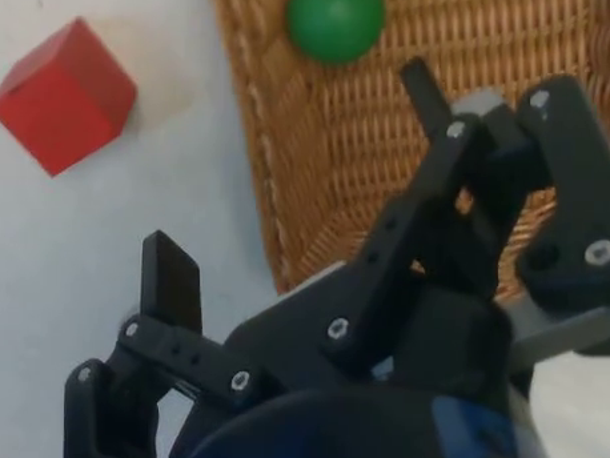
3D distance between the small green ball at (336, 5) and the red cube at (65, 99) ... 0.134 m
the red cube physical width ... 0.067 m
